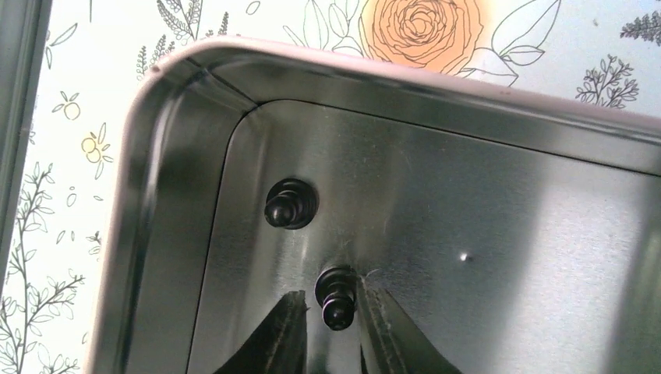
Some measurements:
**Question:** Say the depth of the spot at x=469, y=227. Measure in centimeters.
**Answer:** 10.7 cm

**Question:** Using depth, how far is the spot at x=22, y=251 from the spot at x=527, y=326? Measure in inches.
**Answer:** 7.0 in

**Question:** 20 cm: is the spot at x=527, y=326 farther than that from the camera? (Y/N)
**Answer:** N

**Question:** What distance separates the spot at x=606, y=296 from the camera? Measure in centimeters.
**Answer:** 10.8 cm

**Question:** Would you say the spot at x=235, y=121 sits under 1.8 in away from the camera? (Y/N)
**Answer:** N

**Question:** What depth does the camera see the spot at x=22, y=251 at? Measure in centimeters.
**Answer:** 11.8 cm

